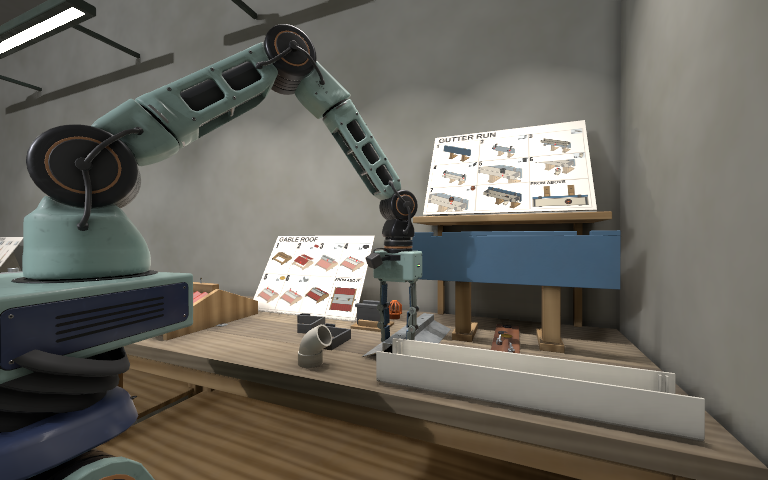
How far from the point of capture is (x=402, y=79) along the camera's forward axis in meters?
1.151

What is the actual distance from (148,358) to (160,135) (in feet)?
1.901

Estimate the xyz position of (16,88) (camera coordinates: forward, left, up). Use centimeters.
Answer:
(221.9, 252.9, 104.3)

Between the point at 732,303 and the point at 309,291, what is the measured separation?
98.4 cm

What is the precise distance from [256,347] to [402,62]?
3.398 feet

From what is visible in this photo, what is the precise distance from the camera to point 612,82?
912 mm

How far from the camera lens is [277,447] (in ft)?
3.471

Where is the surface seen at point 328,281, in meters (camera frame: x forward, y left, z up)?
(1.091, 0.188, -0.140)

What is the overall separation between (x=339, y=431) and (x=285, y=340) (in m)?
0.551

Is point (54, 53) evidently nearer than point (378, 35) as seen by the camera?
No

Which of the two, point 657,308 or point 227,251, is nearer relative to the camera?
point 657,308

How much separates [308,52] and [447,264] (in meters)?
0.543

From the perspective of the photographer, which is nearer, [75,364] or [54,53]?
[75,364]

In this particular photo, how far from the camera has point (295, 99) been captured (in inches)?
52.30

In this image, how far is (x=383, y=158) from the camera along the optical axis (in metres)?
0.660

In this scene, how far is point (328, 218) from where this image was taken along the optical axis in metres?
1.272

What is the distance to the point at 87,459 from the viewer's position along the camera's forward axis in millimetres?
327

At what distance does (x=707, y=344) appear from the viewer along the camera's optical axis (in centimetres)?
49.0

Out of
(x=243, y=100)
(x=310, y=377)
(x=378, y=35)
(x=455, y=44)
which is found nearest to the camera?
(x=243, y=100)

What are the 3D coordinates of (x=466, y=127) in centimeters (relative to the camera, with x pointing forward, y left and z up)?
(106.7, -27.3, 37.2)

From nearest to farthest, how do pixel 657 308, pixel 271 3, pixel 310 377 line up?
pixel 310 377
pixel 657 308
pixel 271 3

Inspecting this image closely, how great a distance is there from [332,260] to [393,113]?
57.2cm

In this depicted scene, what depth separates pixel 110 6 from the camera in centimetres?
180.5
